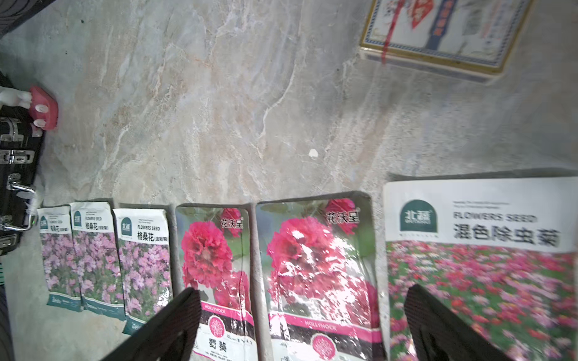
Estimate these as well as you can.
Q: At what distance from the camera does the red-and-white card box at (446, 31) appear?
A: About 0.131 metres.
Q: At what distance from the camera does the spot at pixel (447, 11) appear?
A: About 0.130 metres.
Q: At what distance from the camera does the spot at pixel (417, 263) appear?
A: About 0.161 metres.
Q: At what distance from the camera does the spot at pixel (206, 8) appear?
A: About 0.224 metres.
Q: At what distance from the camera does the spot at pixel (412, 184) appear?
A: About 0.158 metres.
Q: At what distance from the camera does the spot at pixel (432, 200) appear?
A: About 0.154 metres.
